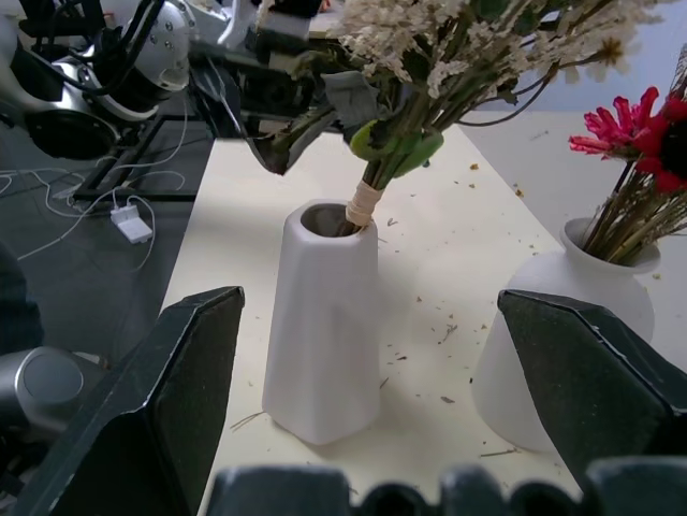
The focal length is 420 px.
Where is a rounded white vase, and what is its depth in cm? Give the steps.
Pixel: (320, 392)
Edges: (272, 322), (377, 322)
Apparent span = 377 − 272 = 105 px
Actual span ≈ 5.6 cm
Distance from the camera = focal length × actual span ÷ apparent span = 420 × 5.6 ÷ 105 = 22.4 cm
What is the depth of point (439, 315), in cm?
35.0
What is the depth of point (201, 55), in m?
0.205
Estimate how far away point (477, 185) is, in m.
0.539
